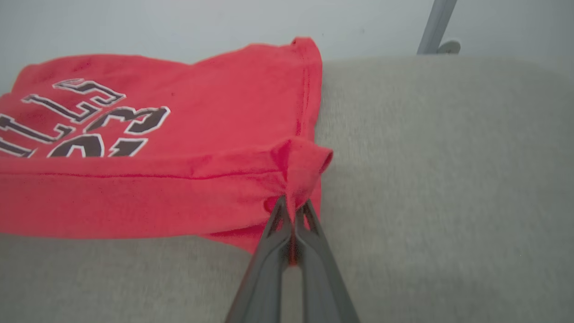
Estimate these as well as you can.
Operator: What is the distance between the camera and the spot at pixel (466, 206)? I need it in inches.
Robot: Around 5.8 inches.
Operator: Estimate the distance from the camera to the grey pole. I need it in inches.
Robot: The camera is 15.5 inches from the grey pole.
